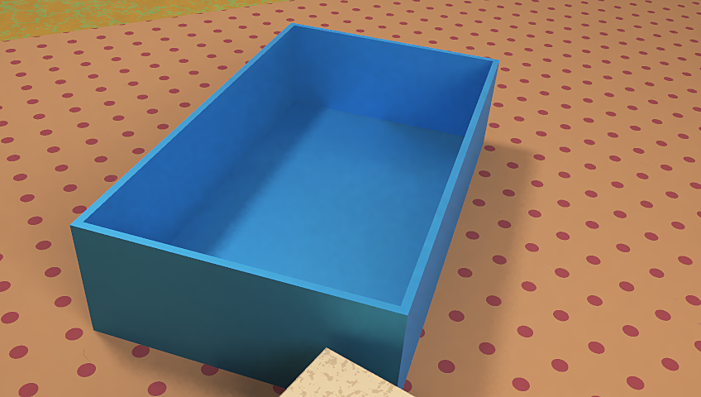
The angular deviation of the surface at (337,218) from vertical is 90°.
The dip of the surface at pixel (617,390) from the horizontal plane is 0°.
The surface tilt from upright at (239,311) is 0°.
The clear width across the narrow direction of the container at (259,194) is 11 cm.
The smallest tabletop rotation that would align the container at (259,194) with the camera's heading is 16°.
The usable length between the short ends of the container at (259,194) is 20 cm.
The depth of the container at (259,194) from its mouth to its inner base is 5 cm.
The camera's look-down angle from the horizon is 35°.
